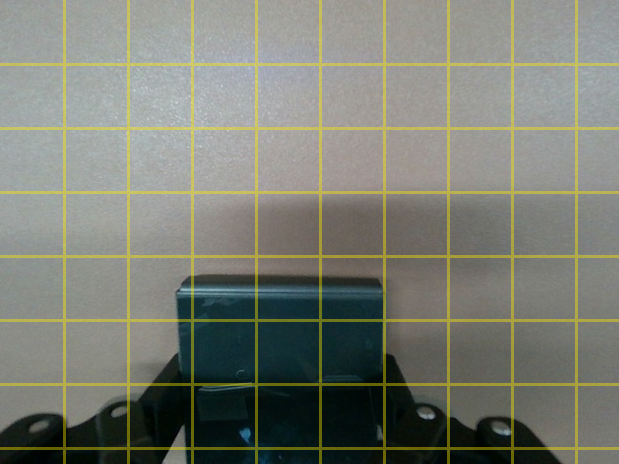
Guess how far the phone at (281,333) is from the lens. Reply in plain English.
It's about 12.6cm away.
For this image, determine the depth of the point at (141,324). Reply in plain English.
I'd say 14.4cm.
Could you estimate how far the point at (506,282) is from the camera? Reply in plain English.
That's 14.1cm.
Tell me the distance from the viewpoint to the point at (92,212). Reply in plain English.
The depth is 13.8cm.
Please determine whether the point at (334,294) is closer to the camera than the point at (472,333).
Yep.
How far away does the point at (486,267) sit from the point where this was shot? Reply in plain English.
Depth: 14.0cm.
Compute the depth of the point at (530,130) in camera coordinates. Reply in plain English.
Estimated at 13.3cm.
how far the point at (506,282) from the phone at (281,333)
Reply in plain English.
Close to 8.7cm.
